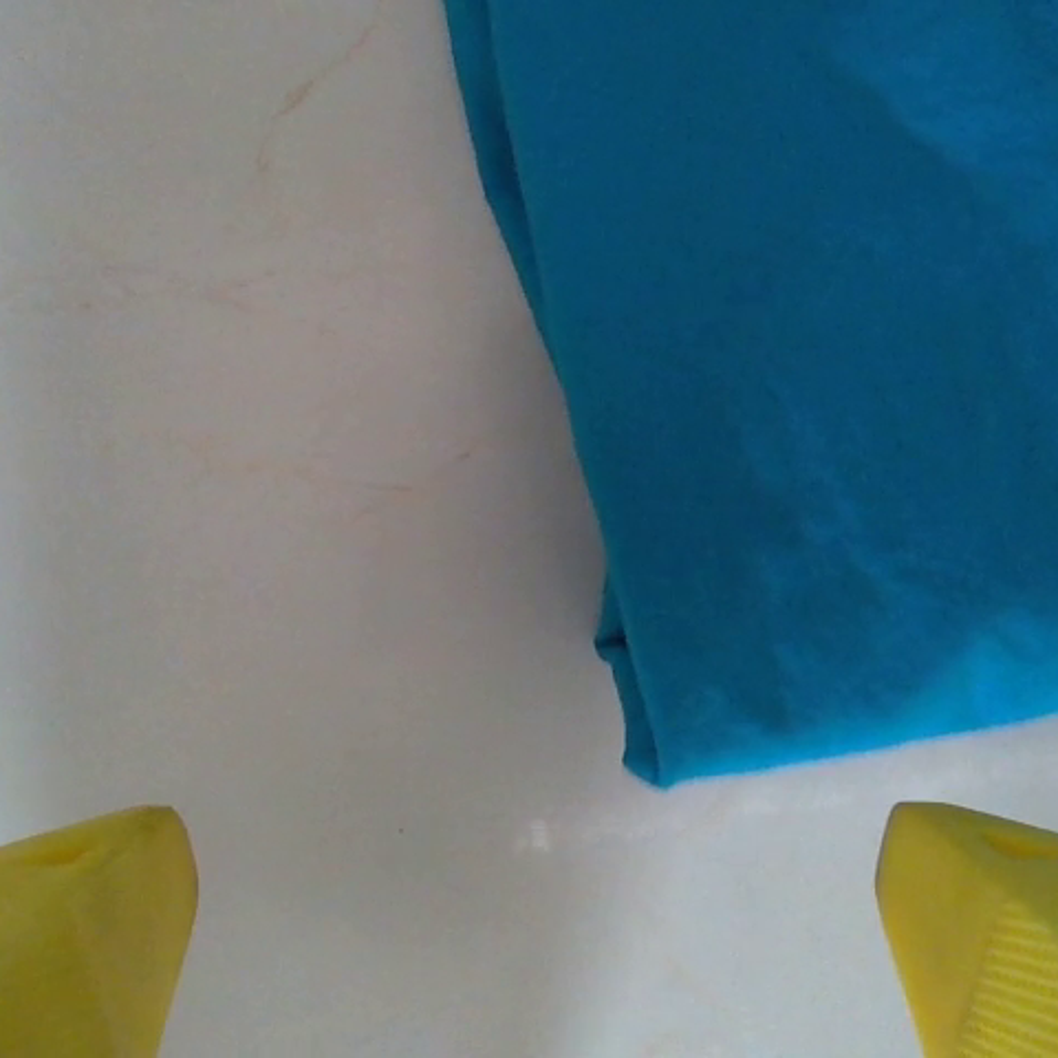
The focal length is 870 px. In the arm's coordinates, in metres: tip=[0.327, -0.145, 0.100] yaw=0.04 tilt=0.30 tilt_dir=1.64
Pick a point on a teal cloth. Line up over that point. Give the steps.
Teal cloth: at (873, 265)
Going straight down, the gripper lands at: (536, 641)
Gap right in the image ~ 0.060 m
Gap up in the image ~ 0.071 m
Image right, in the arm's axes = (cos(yaw), sin(yaw)) = (cos(0.04), sin(0.04)) = (0.999, 0.040)
Image up, in the arm's axes = (-sin(yaw), cos(yaw)) = (-0.040, 0.999)
Move = gap right * image right + gap up * image up = 0.060 * (0.999, 0.040) + 0.071 * (-0.040, 0.999) = (0.057, 0.073) m
Target = tip + move = (0.327, -0.145) + (0.057, 0.073) = (0.384, -0.072) m
Distance to move = sqrt(0.057**2 + 0.073**2) = 0.093 m
Already lined up (within 0.02 m)? 0.093 >= 0.02, so no
